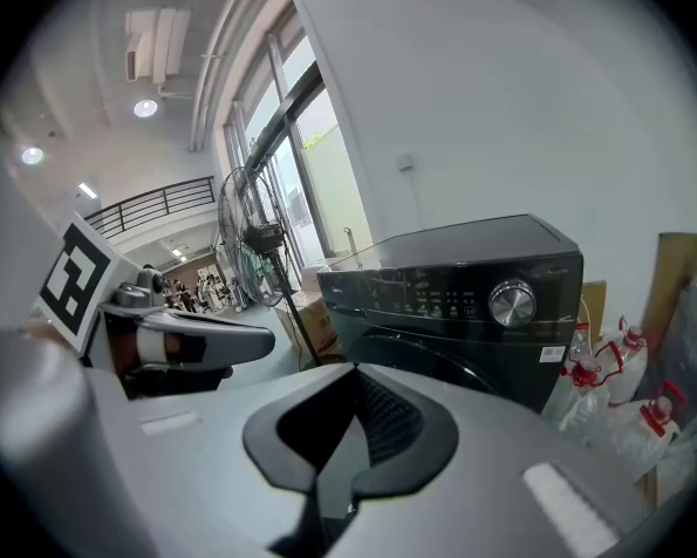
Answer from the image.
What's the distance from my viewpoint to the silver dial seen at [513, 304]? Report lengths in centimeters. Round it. ~17 centimeters
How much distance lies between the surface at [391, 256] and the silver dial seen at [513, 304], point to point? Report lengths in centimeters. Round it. ~27 centimeters
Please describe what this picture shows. A wide-angle view over a gripper shows a black front-loading appliance with a round knob against a pale wall, with a standing fan and tall windows to the left and clear plastic containers with red tops to the right.
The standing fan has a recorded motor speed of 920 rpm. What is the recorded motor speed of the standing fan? 920 rpm
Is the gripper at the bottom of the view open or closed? The gripper appears to be open, with a gap between its dark jaws.
